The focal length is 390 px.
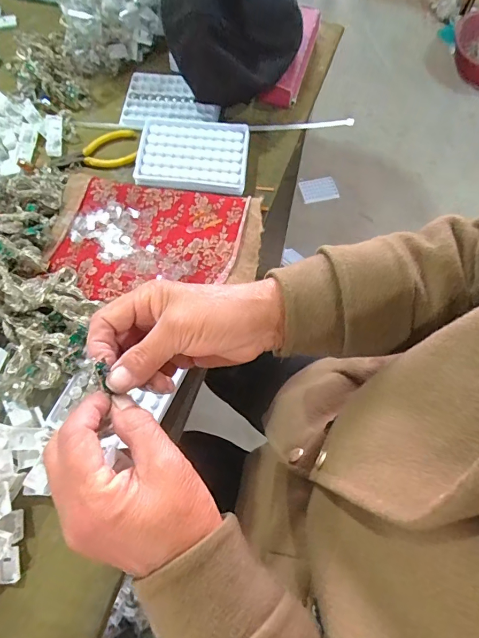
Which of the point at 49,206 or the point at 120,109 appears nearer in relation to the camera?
the point at 49,206

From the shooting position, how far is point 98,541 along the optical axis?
207 millimetres

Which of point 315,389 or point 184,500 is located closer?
point 184,500

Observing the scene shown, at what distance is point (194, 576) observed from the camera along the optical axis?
203mm

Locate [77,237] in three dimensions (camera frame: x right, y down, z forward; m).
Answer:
(-0.179, -0.090, 0.437)

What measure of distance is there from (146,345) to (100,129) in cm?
39.4

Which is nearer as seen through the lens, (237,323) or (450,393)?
(450,393)

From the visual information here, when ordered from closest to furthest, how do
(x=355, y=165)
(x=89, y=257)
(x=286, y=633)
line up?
(x=286, y=633) < (x=89, y=257) < (x=355, y=165)

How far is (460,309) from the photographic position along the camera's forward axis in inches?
11.39

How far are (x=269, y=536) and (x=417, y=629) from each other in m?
0.236

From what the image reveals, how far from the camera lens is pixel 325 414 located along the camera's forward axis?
408 millimetres

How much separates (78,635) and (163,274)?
0.326 meters

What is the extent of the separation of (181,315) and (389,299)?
0.488ft

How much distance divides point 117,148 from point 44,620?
50.8 centimetres

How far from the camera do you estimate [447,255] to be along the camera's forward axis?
0.962ft

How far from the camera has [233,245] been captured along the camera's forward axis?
1.430 feet

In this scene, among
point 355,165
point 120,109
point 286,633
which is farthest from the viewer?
point 355,165

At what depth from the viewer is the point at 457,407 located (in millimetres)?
209

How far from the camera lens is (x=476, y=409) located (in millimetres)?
200

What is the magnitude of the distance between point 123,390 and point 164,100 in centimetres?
43.3

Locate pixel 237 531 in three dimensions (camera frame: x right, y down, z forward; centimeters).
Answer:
(-0.1, 12.5, 23.2)

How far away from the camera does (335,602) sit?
0.219m

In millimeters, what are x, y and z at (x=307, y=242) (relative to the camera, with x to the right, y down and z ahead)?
(220, -247, 1271)
